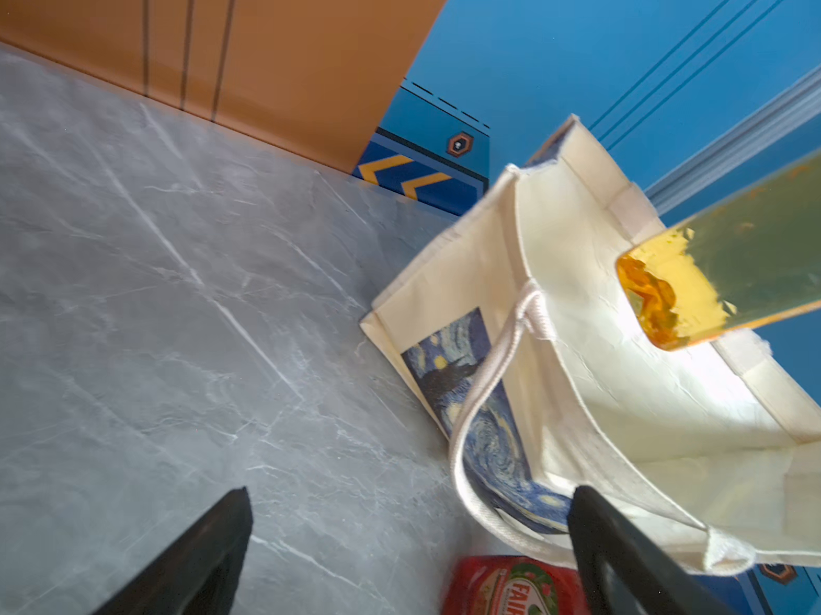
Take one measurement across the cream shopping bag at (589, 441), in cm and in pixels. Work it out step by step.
True size ≈ 26.3 cm
Edge pixels: (487, 528), (707, 343)
Size in pixels = √((707 - 487)² + (528 - 343)²) = 287 px
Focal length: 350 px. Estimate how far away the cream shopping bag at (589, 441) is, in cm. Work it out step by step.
Distance = focal length × true size / size in pixels = 350 × 26.3 / 287 = 32.1 cm
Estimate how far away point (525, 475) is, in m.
0.262
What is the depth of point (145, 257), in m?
0.337
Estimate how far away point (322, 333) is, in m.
0.405
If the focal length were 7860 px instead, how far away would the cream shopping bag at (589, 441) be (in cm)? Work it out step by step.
Distance = focal length × true size / size in pixels = 7860 × 26.3 / 287 = 720.3 cm
